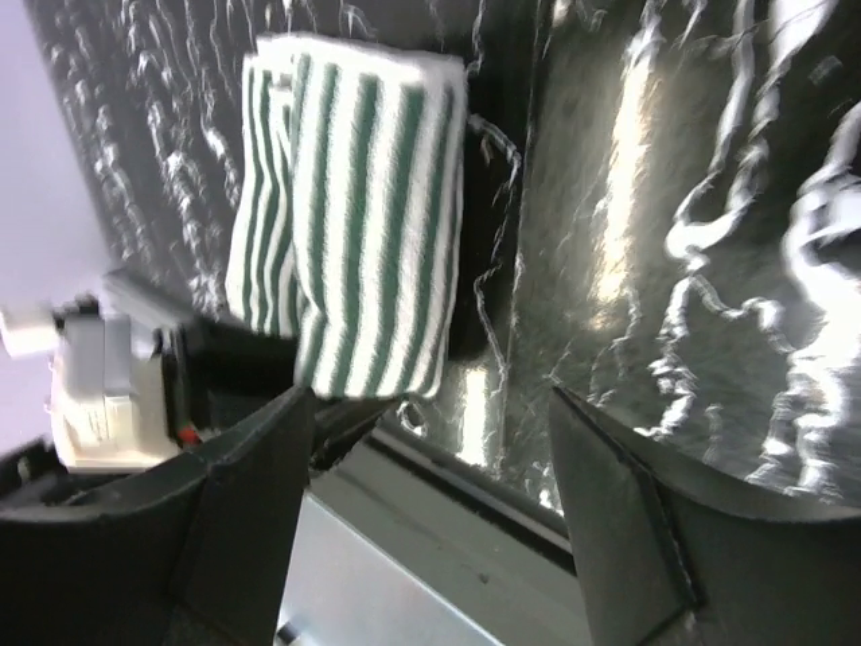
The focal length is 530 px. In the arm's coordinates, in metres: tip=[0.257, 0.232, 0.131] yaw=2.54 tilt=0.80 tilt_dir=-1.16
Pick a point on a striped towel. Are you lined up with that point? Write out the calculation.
Striped towel: pixel (378, 117)
Spot straight below the gripper: (612, 277)
Error right in the image ~ -0.071 m
Error up in the image ~ 0.066 m
Image right, in the arm's axes = (cos(yaw), sin(yaw)) = (cos(2.54), sin(2.54)) = (-0.824, 0.566)
Image up, in the arm's axes = (-sin(yaw), cos(yaw)) = (-0.566, -0.824)
Move = error right * image right + error up * image up = -0.071 * (-0.824, 0.566) + 0.066 * (-0.566, -0.824) = (0.021, -0.095) m
Target = tip + move = (0.257, 0.232) + (0.021, -0.095) = (0.278, 0.137) m
Length of the move = sqrt(0.021**2 + (-0.095)**2) = 0.097 m
Lined up (within 0.02 m)? 0.097 >= 0.02, so no
